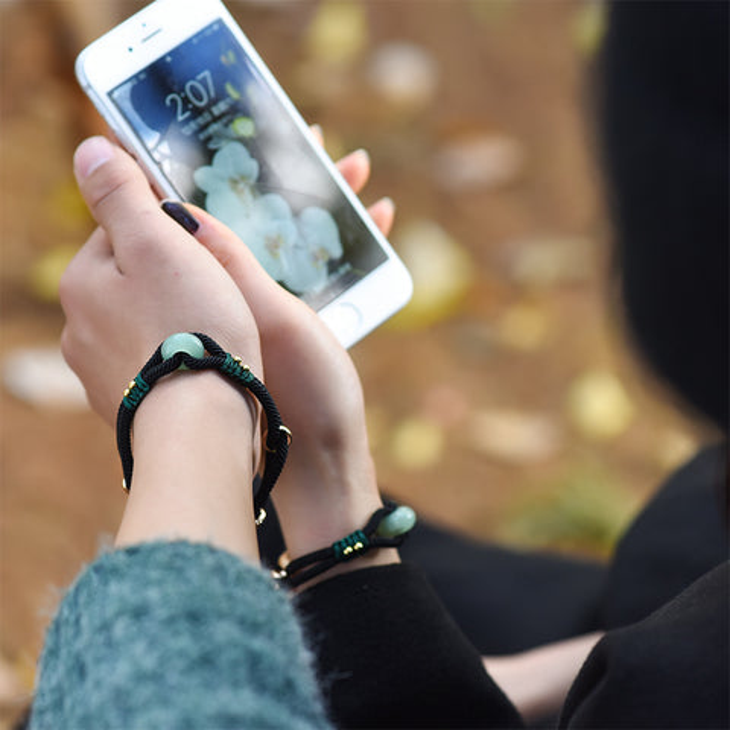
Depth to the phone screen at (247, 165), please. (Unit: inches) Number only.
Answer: 22.2
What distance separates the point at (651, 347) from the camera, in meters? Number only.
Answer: 0.517
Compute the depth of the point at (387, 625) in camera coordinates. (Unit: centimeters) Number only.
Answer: 47.8
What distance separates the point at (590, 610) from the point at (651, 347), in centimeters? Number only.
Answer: 12.3
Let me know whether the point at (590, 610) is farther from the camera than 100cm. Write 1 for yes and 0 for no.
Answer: 0
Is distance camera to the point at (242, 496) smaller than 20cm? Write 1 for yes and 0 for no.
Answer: 0
